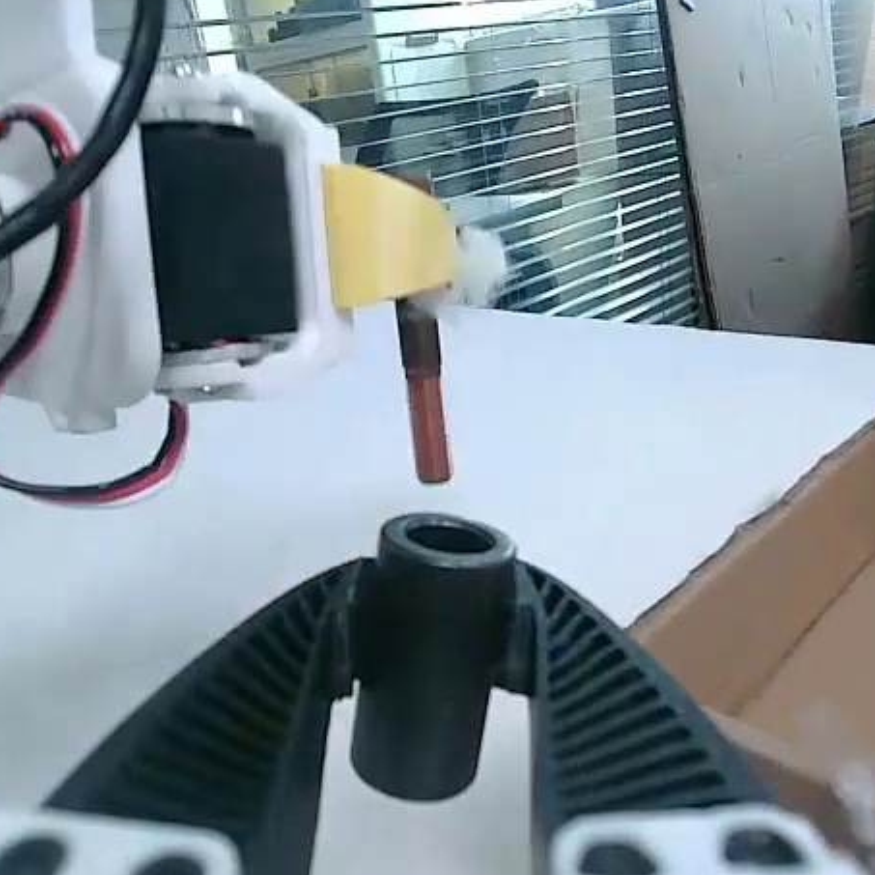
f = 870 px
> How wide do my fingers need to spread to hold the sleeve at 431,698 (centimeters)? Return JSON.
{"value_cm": 2.1}
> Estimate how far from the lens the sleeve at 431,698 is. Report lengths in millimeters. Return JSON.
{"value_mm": 114}
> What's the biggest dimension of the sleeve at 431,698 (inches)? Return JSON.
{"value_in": 1.5}
